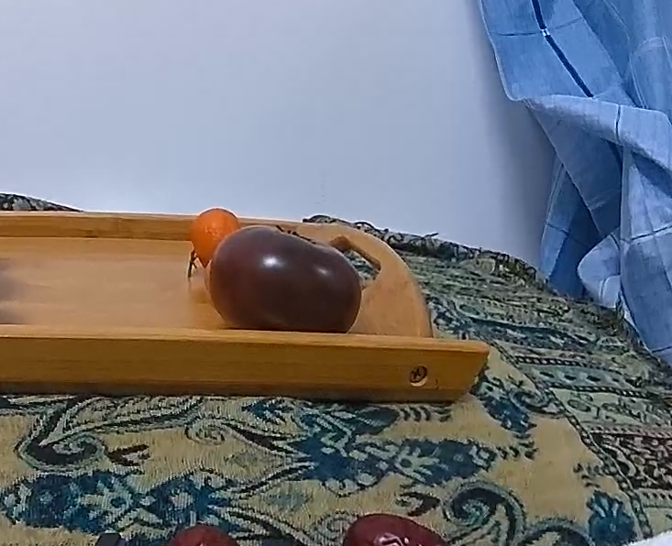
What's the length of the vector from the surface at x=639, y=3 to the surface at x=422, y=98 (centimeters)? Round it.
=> 30 cm
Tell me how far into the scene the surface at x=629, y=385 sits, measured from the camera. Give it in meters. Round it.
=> 0.37 m
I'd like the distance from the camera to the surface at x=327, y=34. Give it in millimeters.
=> 785 mm
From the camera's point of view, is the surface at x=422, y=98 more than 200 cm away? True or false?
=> false
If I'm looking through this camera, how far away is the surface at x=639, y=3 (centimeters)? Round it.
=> 67 cm
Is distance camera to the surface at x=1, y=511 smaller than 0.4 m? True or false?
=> true
